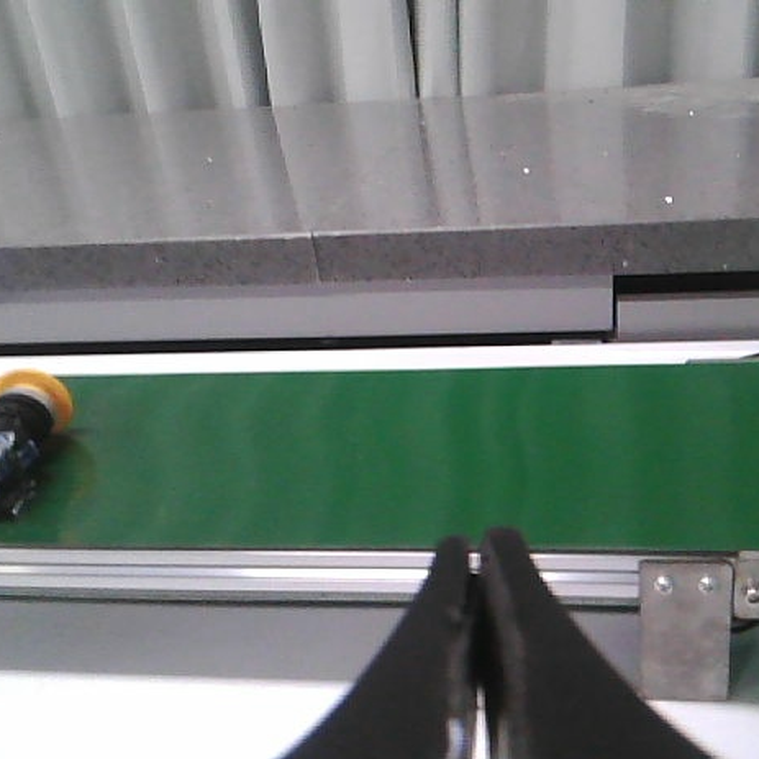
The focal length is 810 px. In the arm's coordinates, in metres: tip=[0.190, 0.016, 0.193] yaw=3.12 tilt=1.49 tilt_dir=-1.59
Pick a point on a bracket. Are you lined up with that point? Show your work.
Bracket: at (686, 623)
Going straight down, the gripper lands: below the picture
Gap right in the picture ≈ 0.069 m
Gap up in the picture ≈ 0.147 m
Picture right, in the arm's axes = (cos(yaw), sin(yaw)) = (cos(3.12), sin(3.12)) = (-1.000, 0.022)
Picture up, in the arm's axes = (-sin(yaw), cos(yaw)) = (-0.022, -1.000)
Move = gap right × picture right + gap up × picture up = 0.069 × (-1.000, 0.022) + 0.147 × (-0.022, -1.000) = (-0.072, -0.145) m
Target = tip + move = (0.190, 0.016) + (-0.072, -0.145) = (0.118, -0.129) m
Distance to move = √((-0.072)² + (-0.145)²) = 0.162 m
Lined up (within 0.02 m)? 0.162 ≥ 0.02, so no
